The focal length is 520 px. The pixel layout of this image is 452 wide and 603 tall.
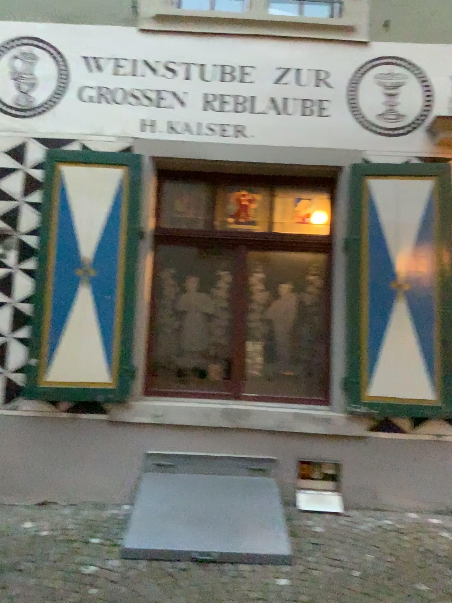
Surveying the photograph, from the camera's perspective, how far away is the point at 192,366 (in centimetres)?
417

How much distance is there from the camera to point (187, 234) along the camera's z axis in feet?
14.0

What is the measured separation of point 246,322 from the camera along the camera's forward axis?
165 inches

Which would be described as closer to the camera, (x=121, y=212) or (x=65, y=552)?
(x=65, y=552)

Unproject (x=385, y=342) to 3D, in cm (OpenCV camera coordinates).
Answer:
(117, 30, 385)

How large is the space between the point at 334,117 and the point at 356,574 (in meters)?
3.24

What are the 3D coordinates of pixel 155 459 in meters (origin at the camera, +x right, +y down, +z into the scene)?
(-0.52, 1.16, 3.84)

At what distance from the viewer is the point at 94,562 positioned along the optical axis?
9.70ft

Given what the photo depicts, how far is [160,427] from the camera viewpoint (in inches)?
153

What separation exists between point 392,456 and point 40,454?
258cm

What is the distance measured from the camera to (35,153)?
4125mm

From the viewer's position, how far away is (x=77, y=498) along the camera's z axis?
3.81 m

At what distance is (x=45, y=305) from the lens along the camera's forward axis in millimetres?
3946

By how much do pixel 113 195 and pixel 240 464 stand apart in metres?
2.24

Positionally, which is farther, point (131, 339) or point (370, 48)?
point (370, 48)

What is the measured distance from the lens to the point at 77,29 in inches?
168

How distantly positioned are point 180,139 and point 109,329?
160 centimetres

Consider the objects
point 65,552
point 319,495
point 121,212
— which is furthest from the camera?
point 121,212

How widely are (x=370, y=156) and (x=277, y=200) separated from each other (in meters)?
0.84

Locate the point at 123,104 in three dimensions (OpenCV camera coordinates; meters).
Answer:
(-0.82, -1.58, 4.19)

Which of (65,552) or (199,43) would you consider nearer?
(65,552)

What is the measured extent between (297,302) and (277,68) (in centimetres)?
191

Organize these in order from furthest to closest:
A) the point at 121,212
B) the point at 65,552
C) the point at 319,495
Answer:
the point at 121,212, the point at 319,495, the point at 65,552
